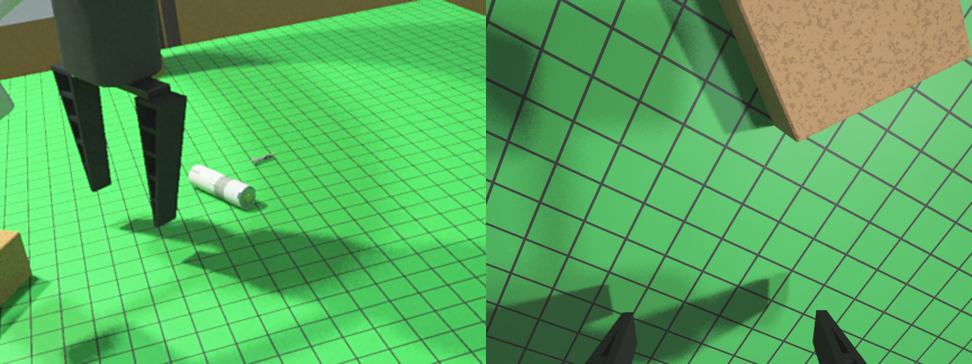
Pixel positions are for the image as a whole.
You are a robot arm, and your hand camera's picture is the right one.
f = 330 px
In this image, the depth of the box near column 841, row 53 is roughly 10 cm.
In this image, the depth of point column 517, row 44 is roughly 12 cm.
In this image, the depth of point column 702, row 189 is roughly 14 cm.
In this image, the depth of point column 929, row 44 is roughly 10 cm.
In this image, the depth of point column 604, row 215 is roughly 14 cm.
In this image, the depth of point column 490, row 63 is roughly 12 cm.
